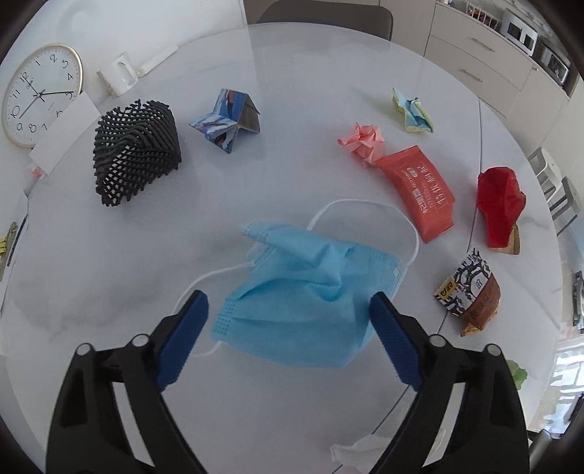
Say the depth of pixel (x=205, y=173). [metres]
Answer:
0.203
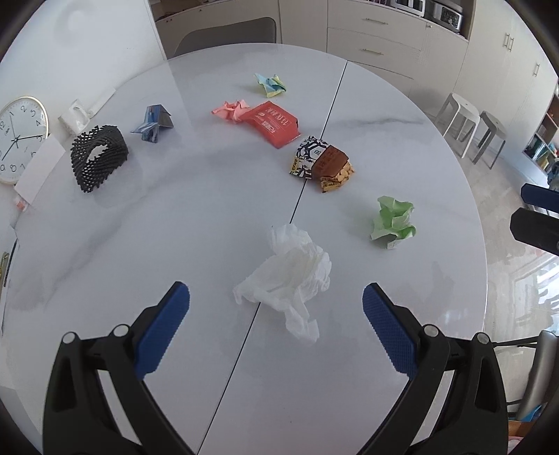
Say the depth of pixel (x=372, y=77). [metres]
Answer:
0.359
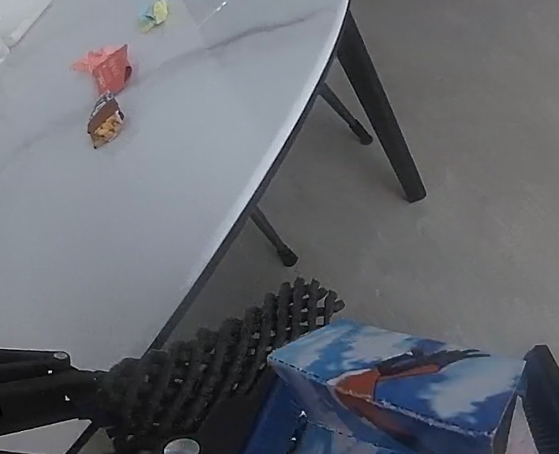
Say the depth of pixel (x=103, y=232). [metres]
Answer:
0.403
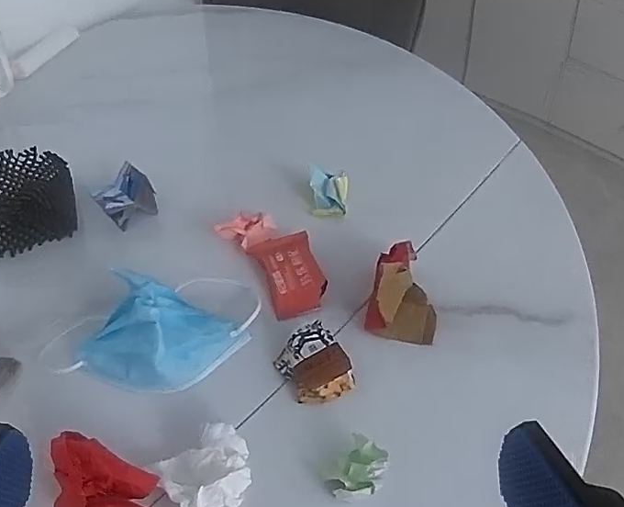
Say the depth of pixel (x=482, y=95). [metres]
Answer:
2.207
